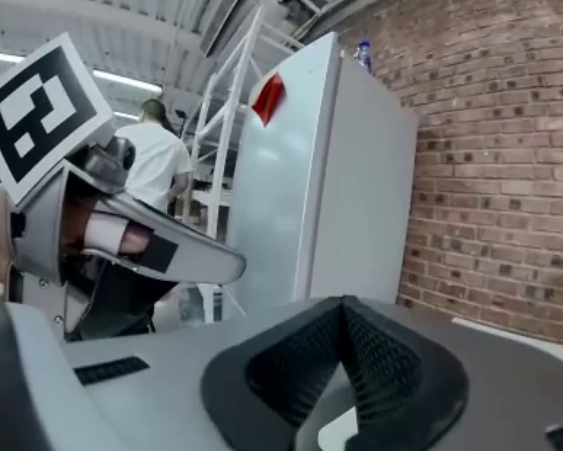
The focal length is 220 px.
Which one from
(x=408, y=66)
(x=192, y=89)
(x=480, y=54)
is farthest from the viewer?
(x=192, y=89)

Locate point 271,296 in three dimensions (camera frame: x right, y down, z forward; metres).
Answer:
(-0.030, 0.185, 0.591)

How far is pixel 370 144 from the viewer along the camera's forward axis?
570 mm

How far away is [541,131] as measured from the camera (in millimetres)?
347

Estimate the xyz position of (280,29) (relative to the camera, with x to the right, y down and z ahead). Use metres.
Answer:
(-0.119, -1.664, 1.489)

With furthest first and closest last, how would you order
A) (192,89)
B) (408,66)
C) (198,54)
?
(192,89) > (198,54) > (408,66)

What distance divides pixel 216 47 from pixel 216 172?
204.8 centimetres

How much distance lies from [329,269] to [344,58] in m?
0.565

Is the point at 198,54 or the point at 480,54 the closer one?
the point at 480,54

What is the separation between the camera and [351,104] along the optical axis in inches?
19.76

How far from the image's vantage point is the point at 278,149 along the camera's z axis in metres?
0.592

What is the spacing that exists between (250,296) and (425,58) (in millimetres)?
1248

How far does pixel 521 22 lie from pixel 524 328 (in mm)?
1199

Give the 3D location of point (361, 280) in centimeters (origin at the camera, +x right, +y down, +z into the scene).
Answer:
(24.0, 17.6, 65.2)

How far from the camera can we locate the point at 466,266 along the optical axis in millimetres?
618

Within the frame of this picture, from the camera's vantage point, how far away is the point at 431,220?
0.739 m

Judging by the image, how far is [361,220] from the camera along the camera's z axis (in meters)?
0.604

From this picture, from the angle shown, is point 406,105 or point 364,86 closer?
point 364,86

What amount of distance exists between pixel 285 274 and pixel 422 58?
112.1cm

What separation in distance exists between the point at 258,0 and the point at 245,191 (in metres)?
1.703

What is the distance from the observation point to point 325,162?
19.32 inches

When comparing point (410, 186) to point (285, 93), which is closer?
point (285, 93)

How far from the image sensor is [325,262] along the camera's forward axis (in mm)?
549
